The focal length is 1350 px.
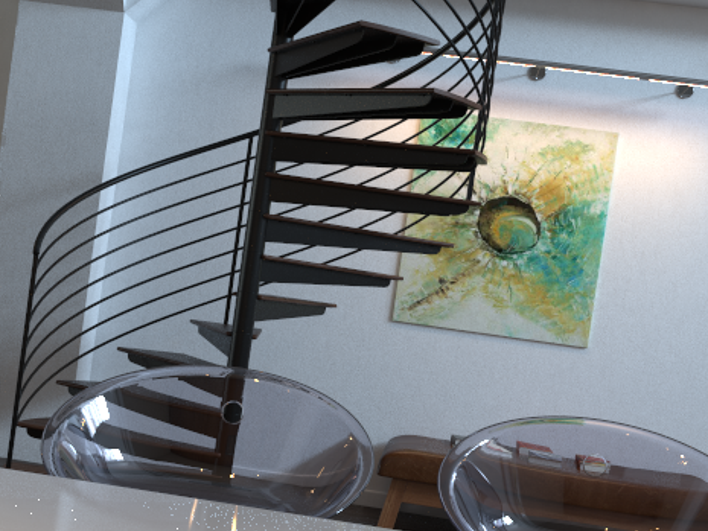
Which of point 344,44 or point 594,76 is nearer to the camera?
point 344,44

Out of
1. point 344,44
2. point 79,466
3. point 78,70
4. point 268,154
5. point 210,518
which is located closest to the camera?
point 210,518

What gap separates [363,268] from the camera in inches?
301

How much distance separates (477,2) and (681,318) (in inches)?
82.2

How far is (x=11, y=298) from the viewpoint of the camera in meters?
7.48

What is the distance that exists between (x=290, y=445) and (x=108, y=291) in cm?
560

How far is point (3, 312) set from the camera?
7.48 metres

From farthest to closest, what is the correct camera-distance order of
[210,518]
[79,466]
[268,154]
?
1. [268,154]
2. [79,466]
3. [210,518]

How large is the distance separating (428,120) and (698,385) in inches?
82.3

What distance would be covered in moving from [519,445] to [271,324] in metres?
5.42

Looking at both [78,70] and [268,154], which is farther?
[78,70]

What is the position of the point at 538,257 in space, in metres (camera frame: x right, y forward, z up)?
(1.02, 7.57, 0.04)

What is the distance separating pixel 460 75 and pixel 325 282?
1752mm

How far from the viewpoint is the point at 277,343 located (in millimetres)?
7666

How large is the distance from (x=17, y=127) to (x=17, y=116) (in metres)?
0.06

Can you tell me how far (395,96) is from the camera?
5.69 meters

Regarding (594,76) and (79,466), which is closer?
(79,466)

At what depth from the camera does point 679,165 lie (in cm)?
754

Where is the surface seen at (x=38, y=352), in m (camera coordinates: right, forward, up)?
(-1.76, 7.46, -0.48)

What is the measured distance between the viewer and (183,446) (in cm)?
232

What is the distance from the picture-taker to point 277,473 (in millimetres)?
2291

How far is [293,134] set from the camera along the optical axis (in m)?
6.10

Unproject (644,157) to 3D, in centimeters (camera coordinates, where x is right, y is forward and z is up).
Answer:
(160, 756, 59)
